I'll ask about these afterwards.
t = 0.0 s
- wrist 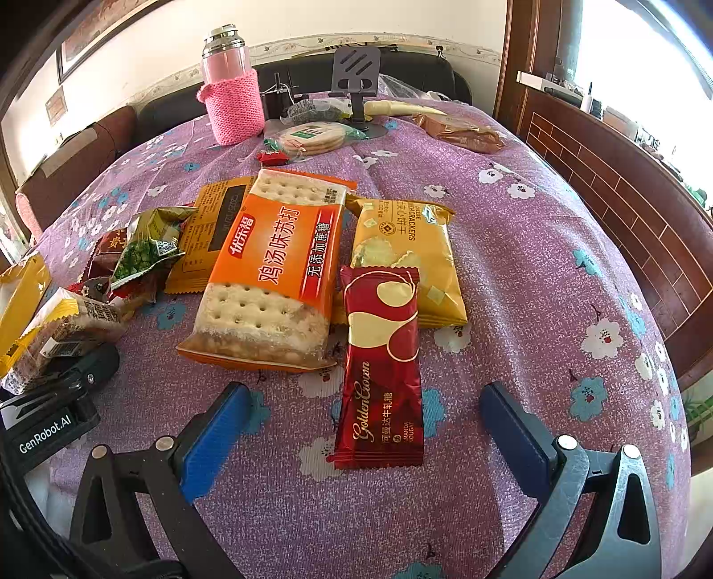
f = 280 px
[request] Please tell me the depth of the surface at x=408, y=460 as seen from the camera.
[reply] Approx. 9.3 cm
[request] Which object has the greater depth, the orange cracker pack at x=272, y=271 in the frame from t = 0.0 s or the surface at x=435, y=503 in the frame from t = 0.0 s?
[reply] The orange cracker pack at x=272, y=271 in the frame from t = 0.0 s
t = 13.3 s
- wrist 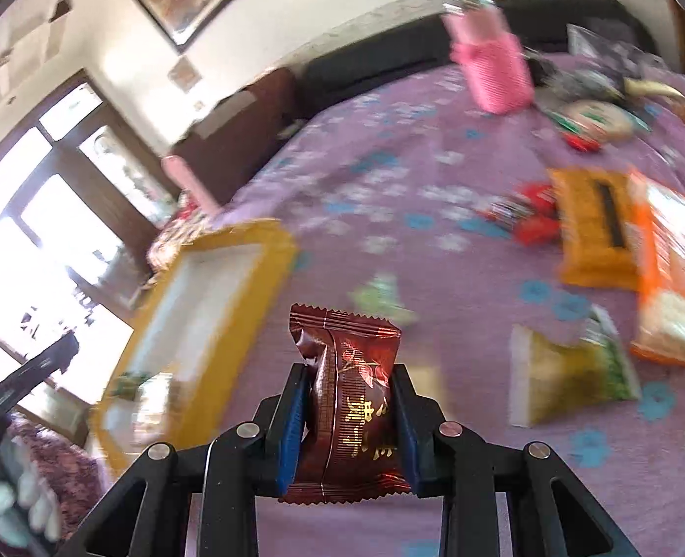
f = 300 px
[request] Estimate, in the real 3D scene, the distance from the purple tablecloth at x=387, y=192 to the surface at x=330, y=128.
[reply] Approx. 35.2 cm
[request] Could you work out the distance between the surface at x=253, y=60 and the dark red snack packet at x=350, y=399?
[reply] Approx. 228.0 cm
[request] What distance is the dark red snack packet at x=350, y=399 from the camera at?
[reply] Approx. 9.4 cm
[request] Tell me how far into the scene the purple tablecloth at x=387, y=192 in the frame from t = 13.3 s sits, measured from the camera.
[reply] Approx. 31.4 cm
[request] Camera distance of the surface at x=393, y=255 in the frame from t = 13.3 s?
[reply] Approx. 25.3 cm
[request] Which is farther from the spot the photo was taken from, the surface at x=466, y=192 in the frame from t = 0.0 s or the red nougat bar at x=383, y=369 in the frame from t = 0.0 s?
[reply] The surface at x=466, y=192 in the frame from t = 0.0 s
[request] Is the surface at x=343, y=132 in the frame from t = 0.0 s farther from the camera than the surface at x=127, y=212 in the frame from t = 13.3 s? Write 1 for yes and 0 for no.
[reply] 0
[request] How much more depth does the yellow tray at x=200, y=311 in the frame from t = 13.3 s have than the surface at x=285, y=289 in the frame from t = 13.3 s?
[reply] Approx. 5.6 cm
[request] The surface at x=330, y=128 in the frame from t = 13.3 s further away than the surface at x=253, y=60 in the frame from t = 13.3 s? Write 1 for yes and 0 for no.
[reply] 0
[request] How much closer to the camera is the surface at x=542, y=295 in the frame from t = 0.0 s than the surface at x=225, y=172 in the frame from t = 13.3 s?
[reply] 122.9 cm
